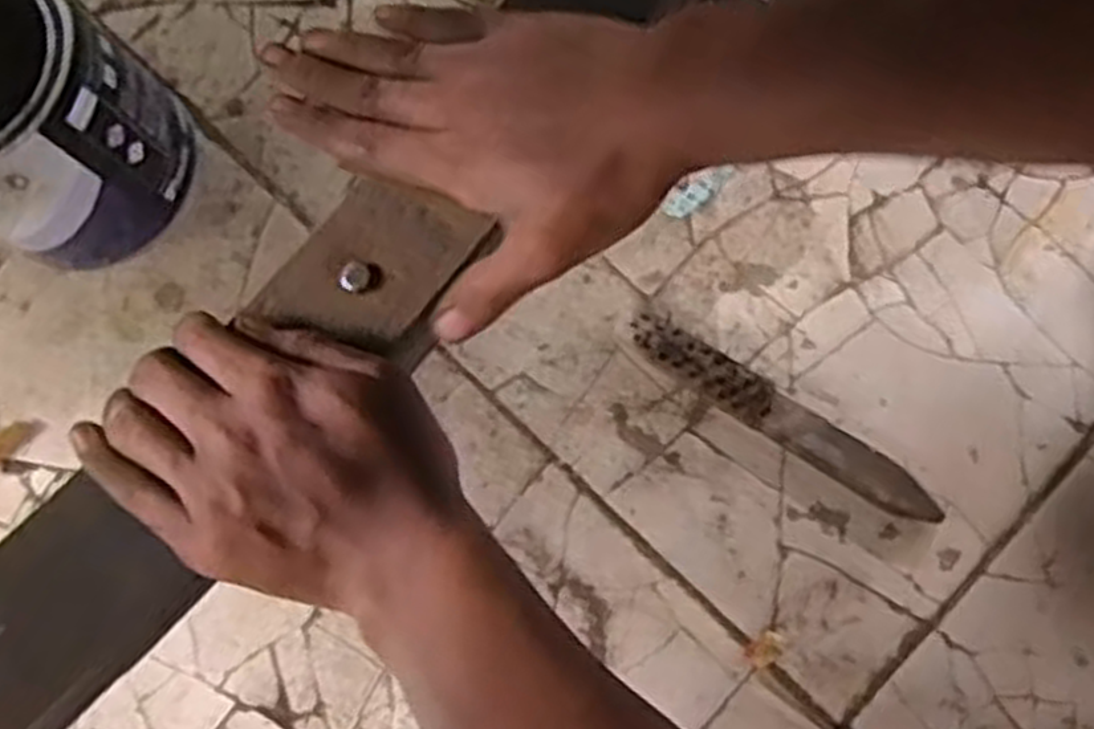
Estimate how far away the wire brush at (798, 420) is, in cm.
66.7
